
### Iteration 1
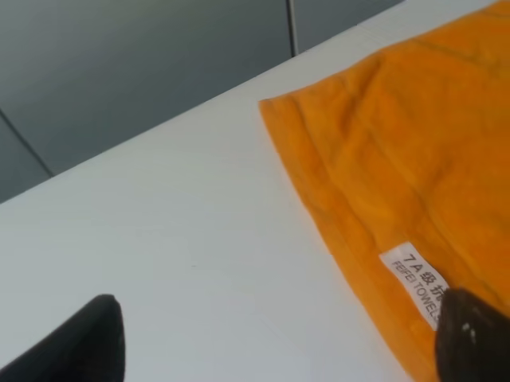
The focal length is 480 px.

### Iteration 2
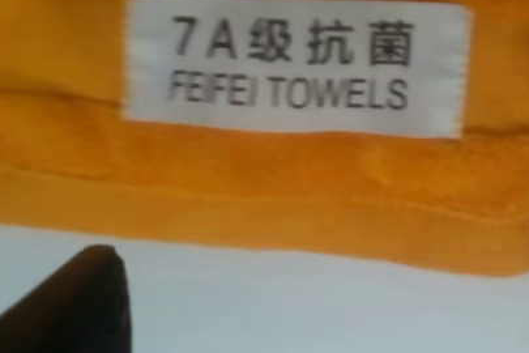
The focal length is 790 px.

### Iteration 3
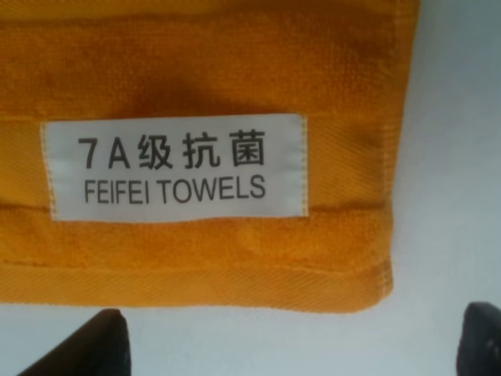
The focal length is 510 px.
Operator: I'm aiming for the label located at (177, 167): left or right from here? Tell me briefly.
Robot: Left, I think.
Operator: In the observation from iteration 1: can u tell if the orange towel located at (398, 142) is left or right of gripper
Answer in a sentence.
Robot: The answer is right.
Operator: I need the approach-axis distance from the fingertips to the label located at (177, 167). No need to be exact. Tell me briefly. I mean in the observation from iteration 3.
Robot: About 38 mm, forward only.
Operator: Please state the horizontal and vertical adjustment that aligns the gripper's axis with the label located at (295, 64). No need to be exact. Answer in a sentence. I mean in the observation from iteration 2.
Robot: Move 16 mm to the left and 11 mm up to align with the label located at (295, 64).
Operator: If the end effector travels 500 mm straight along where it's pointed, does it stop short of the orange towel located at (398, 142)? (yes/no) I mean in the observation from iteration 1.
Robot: No.
